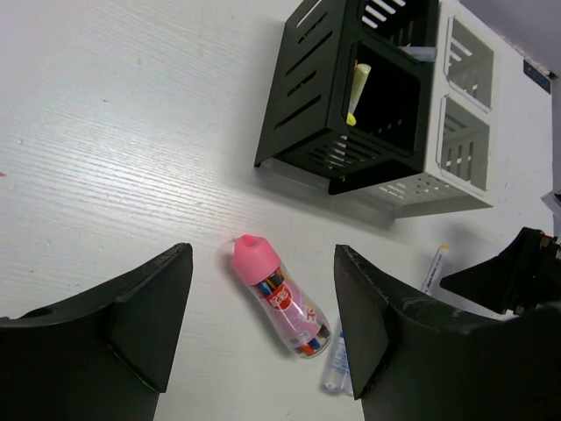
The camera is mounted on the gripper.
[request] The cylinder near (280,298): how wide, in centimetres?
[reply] Close to 3.8 centimetres.
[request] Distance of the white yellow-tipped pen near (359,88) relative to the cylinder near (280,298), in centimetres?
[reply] Approximately 20.0 centimetres.
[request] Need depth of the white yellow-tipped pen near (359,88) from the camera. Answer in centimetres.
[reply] The camera is 29.6 centimetres from the white yellow-tipped pen near (359,88).
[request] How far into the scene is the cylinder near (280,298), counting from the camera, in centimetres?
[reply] Close to 32.0 centimetres.
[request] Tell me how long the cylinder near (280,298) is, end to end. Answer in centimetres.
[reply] around 13.8 centimetres
